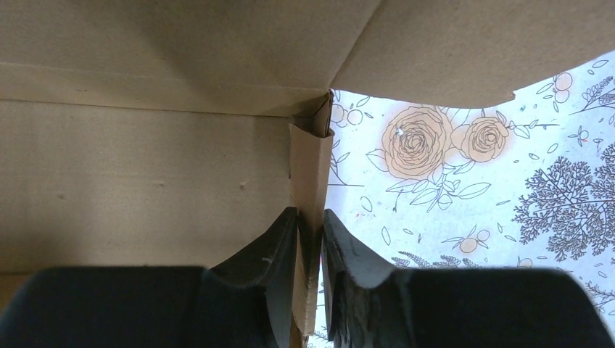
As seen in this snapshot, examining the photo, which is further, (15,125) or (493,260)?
(493,260)

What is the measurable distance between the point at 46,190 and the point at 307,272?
0.138m

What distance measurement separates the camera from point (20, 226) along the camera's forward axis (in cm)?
16.0

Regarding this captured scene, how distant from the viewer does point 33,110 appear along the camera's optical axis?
0.147 meters

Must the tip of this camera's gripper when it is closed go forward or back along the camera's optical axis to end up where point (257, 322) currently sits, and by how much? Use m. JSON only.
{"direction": "back", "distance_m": 0.097}

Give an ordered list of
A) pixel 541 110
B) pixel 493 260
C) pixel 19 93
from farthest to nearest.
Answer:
pixel 493 260
pixel 541 110
pixel 19 93

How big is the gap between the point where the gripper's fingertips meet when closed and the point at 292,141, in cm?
3.8

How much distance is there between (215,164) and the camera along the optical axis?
163 millimetres

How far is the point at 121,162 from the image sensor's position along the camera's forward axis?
15.8 centimetres

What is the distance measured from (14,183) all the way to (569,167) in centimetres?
30.7

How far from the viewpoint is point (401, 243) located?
0.190 m

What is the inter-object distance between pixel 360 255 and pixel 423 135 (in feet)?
0.345

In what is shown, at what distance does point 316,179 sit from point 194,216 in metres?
0.079

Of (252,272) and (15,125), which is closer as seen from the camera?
(252,272)

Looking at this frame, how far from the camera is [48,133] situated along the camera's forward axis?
0.494 feet

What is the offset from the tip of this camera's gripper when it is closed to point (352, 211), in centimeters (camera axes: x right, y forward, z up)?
(2.5, 3.0, -0.1)

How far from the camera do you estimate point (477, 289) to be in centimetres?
3.2

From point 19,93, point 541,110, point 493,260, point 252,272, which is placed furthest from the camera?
point 493,260

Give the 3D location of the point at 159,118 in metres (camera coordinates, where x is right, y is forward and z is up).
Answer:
(-0.075, 0.155, 0.029)

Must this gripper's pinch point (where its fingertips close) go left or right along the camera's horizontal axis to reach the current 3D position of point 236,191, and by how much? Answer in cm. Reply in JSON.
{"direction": "left", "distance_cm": 3.8}

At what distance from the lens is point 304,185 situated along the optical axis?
142 mm

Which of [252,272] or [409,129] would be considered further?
[409,129]

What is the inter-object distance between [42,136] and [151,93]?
62mm

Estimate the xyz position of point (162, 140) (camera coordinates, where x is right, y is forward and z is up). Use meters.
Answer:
(-0.074, 0.157, 0.019)

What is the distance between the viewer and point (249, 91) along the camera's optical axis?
0.137 metres

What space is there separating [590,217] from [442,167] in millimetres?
114

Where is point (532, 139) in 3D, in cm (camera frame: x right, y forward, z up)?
(12.9, 18.0, 2.2)
